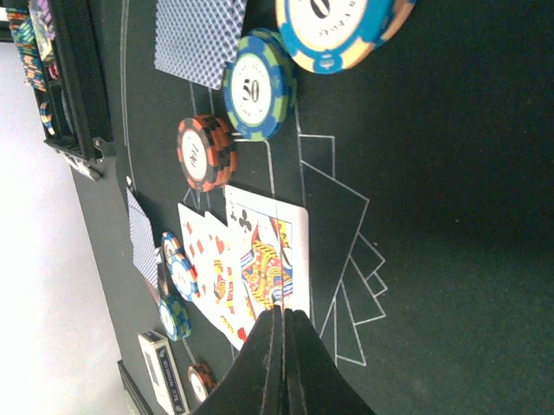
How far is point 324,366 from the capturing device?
0.199ft

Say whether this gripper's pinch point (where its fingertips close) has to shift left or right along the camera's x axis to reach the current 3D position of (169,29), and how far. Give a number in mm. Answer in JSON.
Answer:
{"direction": "left", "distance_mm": 59}

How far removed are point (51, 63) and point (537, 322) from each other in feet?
1.743

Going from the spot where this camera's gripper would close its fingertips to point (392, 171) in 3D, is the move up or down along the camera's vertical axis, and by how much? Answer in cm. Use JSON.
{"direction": "up", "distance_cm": 4.5}

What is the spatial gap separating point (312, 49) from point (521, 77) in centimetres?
5.2

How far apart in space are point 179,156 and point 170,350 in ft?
0.881

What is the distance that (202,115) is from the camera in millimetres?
176

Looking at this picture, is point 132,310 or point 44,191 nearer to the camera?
point 132,310

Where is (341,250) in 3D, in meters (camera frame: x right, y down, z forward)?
(0.026, 0.016, 0.130)

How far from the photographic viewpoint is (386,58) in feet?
0.319

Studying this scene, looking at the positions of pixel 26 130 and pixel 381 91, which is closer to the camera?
pixel 381 91

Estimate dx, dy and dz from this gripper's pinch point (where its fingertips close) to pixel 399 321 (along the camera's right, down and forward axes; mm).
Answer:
(41, 6, 21)

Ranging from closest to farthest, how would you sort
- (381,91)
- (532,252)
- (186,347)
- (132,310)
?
(532,252), (381,91), (186,347), (132,310)

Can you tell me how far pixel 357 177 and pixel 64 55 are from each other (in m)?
0.320

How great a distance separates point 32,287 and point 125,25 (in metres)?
0.655

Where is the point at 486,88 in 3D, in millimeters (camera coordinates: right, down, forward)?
(50, -29, 80)

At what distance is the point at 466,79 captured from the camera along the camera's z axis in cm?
8.2

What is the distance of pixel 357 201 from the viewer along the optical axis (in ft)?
0.389

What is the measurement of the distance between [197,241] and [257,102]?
0.422ft

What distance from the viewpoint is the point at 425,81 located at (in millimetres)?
90

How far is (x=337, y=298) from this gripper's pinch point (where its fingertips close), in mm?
50

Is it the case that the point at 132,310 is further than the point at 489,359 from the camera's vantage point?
Yes

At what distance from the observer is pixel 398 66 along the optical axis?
0.095 metres

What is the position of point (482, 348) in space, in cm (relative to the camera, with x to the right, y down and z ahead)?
(6.0, 4.0, 9.6)

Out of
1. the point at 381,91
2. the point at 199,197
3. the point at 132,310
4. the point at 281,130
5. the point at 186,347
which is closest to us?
the point at 381,91

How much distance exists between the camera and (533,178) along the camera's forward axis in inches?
3.01

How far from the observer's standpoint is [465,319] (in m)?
0.098
